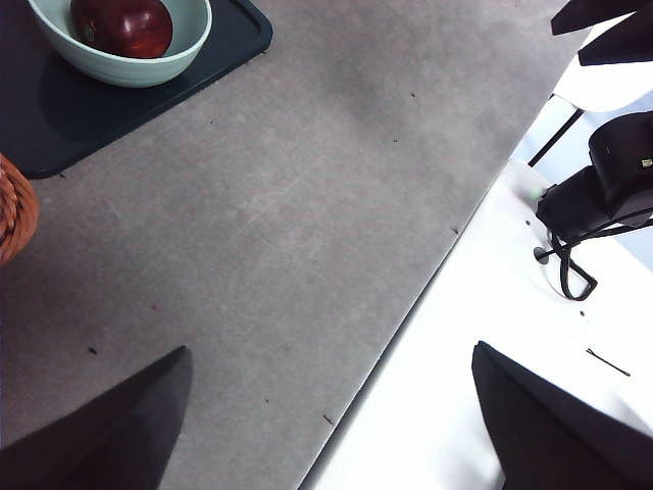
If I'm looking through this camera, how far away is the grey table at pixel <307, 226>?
about 38.0 cm

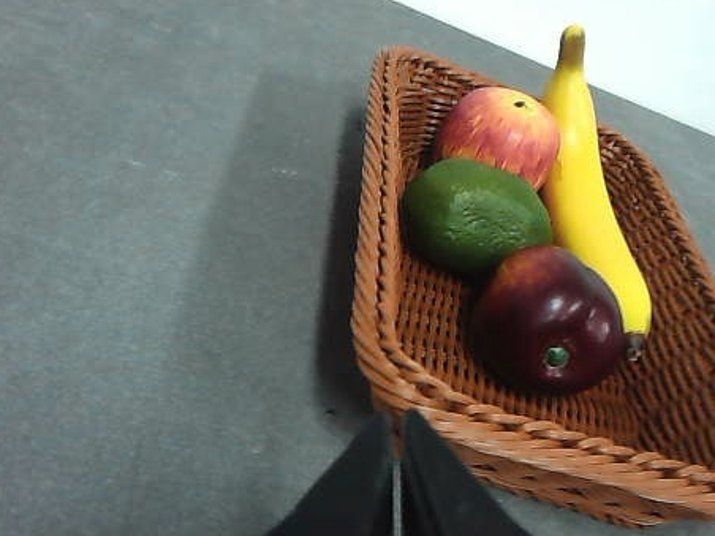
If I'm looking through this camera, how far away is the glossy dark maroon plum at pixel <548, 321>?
about 29.1 cm

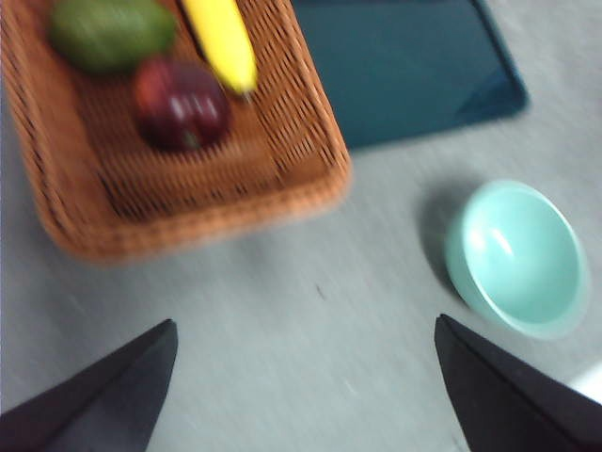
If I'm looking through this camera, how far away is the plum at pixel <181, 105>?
about 27.0 cm

